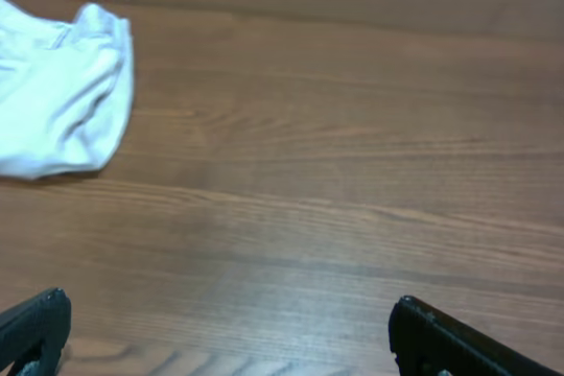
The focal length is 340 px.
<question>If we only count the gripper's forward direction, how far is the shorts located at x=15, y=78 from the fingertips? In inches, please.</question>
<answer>13.2 in</answer>
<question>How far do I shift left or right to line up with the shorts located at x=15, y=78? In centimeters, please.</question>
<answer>Left by 25.4 cm</answer>
